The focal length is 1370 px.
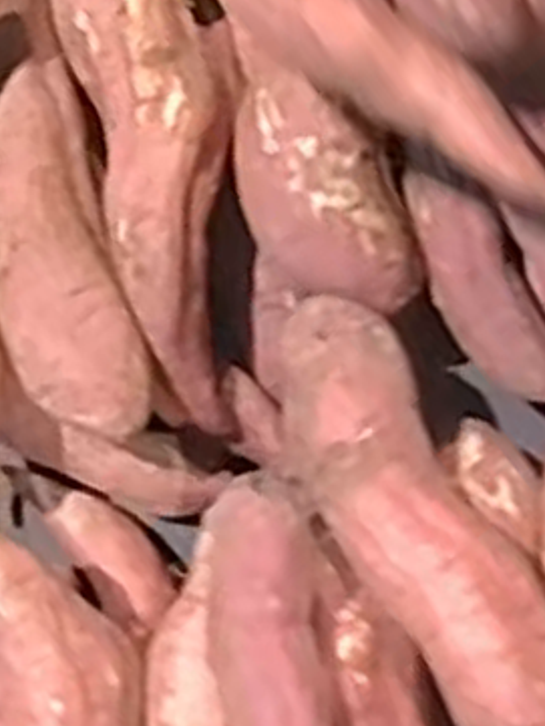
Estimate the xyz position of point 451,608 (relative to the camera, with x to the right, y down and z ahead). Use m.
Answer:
(0.060, 0.081, 0.459)

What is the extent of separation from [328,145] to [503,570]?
171mm

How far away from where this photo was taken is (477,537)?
473mm

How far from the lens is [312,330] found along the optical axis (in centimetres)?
50.7

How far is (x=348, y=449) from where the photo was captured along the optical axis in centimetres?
48.9

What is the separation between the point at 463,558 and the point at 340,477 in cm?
5.2

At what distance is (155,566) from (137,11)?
8.54 inches

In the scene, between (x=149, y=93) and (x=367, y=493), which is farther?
(x=149, y=93)

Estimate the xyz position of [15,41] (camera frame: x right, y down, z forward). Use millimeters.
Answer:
(-104, -131, 560)

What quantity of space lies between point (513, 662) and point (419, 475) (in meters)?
0.074

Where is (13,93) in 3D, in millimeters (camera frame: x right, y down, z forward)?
(-102, -107, 546)

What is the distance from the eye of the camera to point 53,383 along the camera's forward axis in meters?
0.516

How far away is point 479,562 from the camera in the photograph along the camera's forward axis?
0.466m

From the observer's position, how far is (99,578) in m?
0.556

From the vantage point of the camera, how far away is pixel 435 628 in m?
0.462

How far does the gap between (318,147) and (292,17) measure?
8.1 centimetres

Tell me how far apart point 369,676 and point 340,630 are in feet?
0.063

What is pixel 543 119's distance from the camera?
504 mm

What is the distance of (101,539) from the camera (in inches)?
22.14
